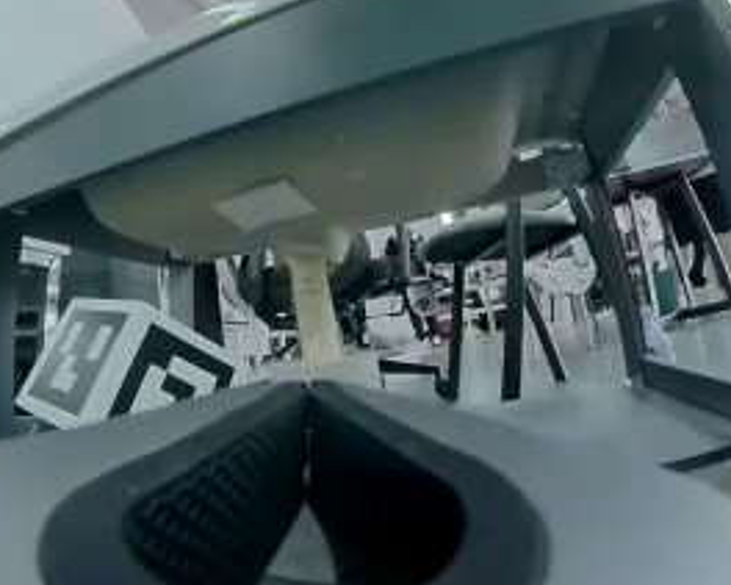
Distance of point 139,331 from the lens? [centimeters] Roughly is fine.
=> 18
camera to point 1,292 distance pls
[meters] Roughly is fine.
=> 0.36
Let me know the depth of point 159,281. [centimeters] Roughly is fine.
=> 152
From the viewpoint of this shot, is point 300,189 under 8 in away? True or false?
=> False
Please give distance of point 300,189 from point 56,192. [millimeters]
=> 219
